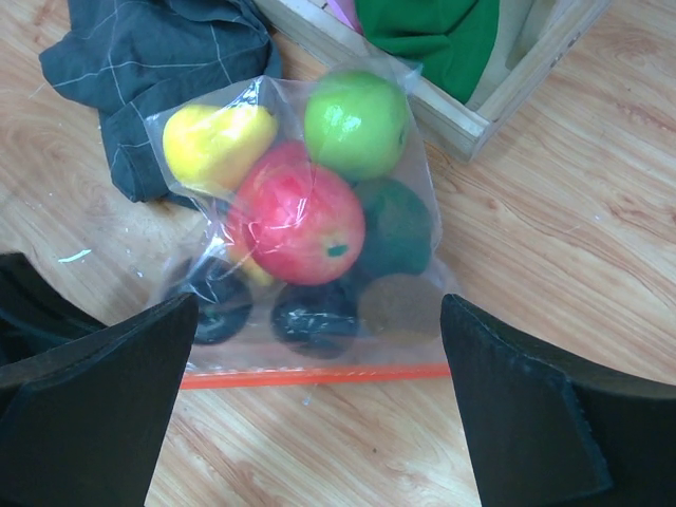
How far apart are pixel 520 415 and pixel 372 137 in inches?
8.03

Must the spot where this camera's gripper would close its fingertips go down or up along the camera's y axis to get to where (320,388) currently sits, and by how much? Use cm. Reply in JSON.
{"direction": "down", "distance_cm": 9.1}

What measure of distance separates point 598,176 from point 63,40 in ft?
1.66

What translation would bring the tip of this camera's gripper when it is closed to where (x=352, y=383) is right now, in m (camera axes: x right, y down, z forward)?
(0.020, 0.087, 0.179)

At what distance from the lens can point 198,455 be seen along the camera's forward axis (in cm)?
33.2

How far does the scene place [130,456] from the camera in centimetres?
10.3

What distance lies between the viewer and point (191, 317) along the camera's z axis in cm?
14.8

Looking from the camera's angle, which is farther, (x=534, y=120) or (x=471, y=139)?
(x=534, y=120)

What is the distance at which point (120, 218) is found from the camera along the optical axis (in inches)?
15.24

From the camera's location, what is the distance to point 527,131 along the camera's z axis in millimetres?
354

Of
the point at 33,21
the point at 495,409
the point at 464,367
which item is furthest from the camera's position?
the point at 33,21

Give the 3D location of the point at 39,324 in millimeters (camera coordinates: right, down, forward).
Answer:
(-186, 47, 257)

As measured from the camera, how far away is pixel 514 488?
91 mm

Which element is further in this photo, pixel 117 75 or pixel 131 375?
pixel 117 75

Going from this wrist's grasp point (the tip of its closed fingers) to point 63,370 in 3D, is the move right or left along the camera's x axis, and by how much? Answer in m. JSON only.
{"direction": "left", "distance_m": 0.046}

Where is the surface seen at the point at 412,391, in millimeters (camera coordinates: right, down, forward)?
(61, 110, 322)

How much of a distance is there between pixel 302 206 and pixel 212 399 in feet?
0.66

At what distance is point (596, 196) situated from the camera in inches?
13.18

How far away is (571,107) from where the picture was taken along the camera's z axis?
0.35 metres

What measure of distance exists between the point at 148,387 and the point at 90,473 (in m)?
0.03

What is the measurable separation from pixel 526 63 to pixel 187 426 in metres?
0.40

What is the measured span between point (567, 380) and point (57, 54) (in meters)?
0.47

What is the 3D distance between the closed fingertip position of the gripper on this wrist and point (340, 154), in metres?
0.14

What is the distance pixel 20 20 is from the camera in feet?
1.50

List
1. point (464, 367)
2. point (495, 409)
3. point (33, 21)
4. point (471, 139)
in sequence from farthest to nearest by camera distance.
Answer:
1. point (33, 21)
2. point (471, 139)
3. point (464, 367)
4. point (495, 409)

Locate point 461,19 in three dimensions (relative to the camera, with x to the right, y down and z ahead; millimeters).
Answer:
(110, -201, 355)

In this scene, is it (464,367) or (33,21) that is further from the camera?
(33,21)
